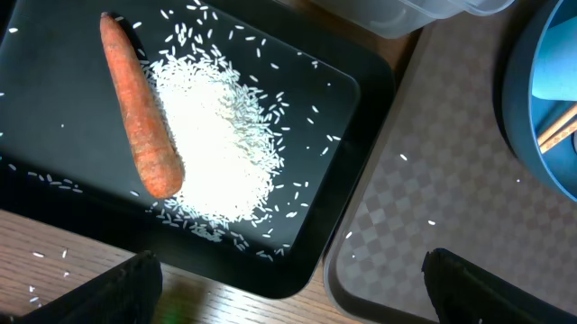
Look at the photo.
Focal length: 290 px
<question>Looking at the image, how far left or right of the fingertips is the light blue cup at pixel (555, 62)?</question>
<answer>0.197 m right</answer>
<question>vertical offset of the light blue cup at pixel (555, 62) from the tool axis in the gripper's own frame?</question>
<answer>0.044 m up</answer>
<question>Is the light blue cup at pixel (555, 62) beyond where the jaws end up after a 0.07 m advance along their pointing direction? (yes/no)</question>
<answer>Yes</answer>
